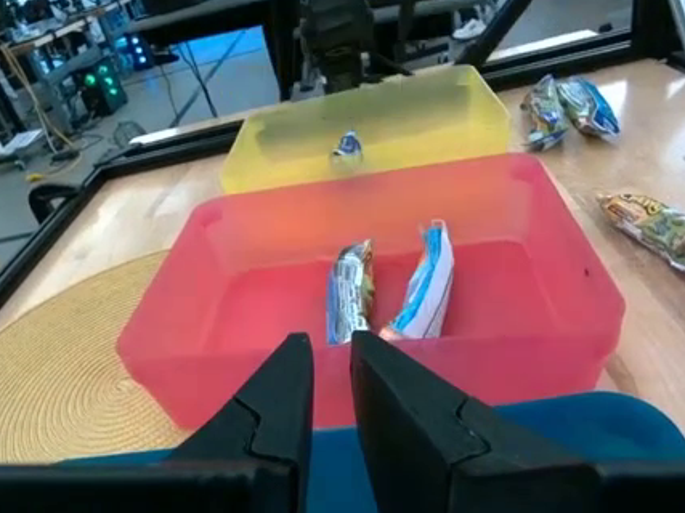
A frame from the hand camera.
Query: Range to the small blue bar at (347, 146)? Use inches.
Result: about 22.7 inches
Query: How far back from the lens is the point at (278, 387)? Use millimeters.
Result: about 77 millimeters
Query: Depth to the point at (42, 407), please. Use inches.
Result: about 13.9 inches
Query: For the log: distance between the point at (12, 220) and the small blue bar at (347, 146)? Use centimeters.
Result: about 345.9 centimeters
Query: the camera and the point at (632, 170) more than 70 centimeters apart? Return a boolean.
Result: false
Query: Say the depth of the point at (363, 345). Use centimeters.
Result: about 9.7 centimeters
